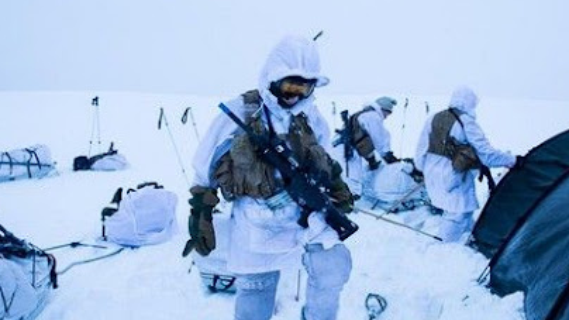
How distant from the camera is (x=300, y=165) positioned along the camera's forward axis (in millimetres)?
2838

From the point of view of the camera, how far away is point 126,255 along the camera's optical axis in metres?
5.29

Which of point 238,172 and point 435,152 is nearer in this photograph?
point 238,172

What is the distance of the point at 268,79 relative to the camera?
273 centimetres

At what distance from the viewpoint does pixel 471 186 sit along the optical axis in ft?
19.1

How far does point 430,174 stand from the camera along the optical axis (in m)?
5.94

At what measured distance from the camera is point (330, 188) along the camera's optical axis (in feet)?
9.69

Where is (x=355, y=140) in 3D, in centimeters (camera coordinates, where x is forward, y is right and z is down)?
(699, 105, -29)

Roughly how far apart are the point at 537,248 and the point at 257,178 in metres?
1.94

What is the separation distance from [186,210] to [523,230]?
16.5ft

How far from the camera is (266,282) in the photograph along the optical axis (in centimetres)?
297

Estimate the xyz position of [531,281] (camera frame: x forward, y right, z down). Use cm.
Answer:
(304, 162, 79)

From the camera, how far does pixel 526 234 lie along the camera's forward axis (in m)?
3.37

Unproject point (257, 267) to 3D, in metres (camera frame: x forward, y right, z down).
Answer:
(2.89, -0.16, 0.64)

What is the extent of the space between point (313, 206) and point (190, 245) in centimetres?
81

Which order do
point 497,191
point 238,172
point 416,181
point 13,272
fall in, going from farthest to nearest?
1. point 416,181
2. point 497,191
3. point 13,272
4. point 238,172

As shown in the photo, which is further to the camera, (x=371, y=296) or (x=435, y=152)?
(x=435, y=152)

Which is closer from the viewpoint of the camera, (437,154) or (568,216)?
(568,216)

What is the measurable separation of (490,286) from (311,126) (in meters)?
2.16

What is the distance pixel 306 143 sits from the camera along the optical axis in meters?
2.94

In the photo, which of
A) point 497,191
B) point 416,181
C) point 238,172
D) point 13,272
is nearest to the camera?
point 238,172

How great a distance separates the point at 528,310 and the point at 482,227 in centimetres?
245

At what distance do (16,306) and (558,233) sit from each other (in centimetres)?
369
